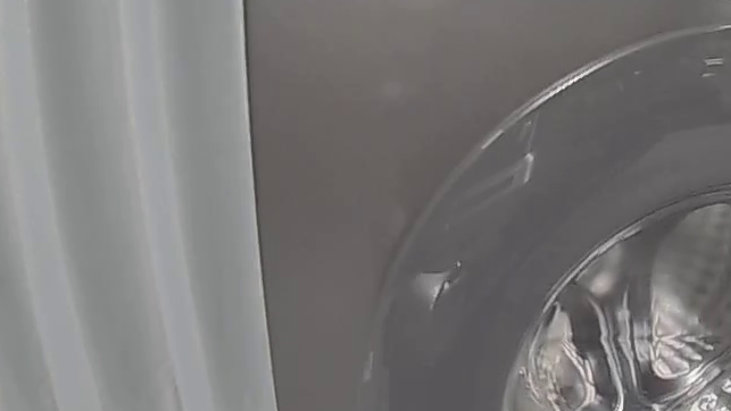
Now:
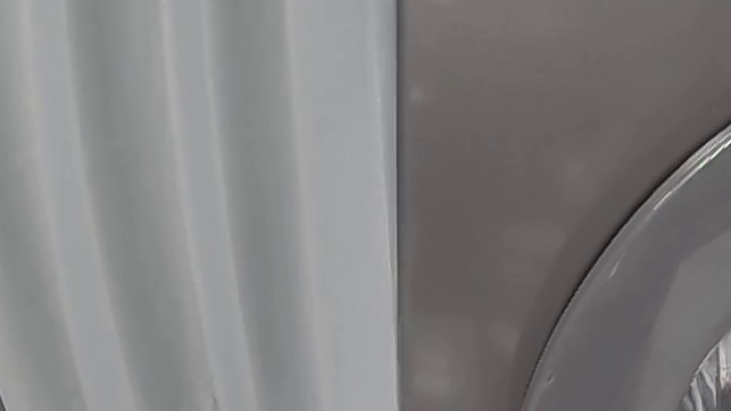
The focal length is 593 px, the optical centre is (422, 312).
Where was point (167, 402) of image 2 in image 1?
[128, 389]
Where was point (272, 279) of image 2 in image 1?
[222, 268]
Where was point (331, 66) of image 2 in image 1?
hidden
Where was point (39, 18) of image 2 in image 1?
[4, 25]
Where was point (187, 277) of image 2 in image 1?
[145, 267]
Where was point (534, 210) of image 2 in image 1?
[372, 195]
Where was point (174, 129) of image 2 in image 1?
[130, 128]
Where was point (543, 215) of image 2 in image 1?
[381, 199]
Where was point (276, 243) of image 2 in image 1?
[226, 234]
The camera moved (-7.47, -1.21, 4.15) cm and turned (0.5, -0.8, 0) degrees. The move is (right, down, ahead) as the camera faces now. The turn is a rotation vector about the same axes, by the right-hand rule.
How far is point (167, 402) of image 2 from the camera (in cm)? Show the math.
Same point in image 1: (128, 389)
Lens distortion: too large to triangulate
Depth ~ 92.0 cm
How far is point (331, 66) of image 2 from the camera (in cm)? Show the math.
Same point in image 1: hidden, so can't triangulate
Depth ~ 71.6 cm
